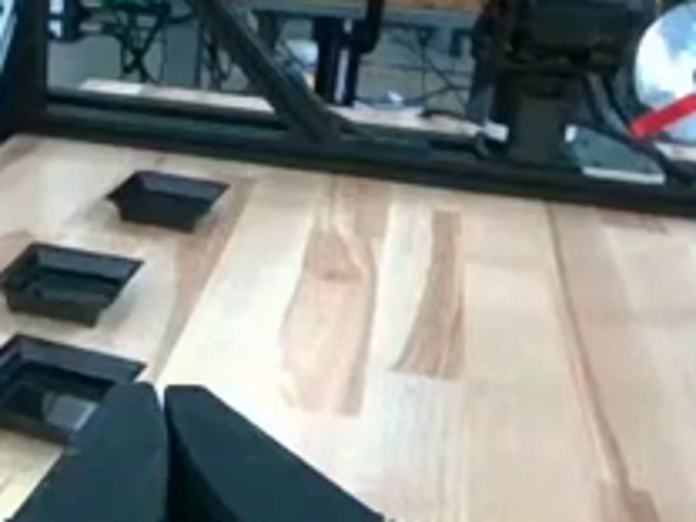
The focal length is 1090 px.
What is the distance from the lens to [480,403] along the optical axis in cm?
50.1

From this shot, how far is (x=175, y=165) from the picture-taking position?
0.776 meters

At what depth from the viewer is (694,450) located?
0.489m

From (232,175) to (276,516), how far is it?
2.287ft

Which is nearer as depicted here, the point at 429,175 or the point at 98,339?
the point at 98,339

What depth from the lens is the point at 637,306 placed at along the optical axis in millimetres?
634

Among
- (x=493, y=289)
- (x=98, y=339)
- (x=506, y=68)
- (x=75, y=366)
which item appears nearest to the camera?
(x=75, y=366)

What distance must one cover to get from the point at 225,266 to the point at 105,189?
146mm

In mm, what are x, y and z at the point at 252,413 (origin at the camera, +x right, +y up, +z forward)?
(-41, -64, 460)

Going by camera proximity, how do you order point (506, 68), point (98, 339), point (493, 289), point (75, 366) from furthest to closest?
1. point (506, 68)
2. point (493, 289)
3. point (98, 339)
4. point (75, 366)

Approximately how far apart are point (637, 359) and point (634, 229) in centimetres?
21.2

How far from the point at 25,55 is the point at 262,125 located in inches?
7.27

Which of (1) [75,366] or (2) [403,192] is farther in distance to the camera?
(2) [403,192]

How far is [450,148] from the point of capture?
0.811 meters

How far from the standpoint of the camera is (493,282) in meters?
0.639

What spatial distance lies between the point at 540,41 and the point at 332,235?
0.183 m

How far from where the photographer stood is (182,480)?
85 millimetres

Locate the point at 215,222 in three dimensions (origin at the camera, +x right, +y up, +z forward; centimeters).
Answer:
(-8.2, 2.4, 67.1)

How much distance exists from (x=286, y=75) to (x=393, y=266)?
0.212 metres

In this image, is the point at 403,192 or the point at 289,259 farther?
the point at 403,192

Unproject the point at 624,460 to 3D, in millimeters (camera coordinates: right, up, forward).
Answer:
(107, -80, 473)

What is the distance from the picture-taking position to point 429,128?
84.3 cm

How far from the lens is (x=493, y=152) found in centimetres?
80.8
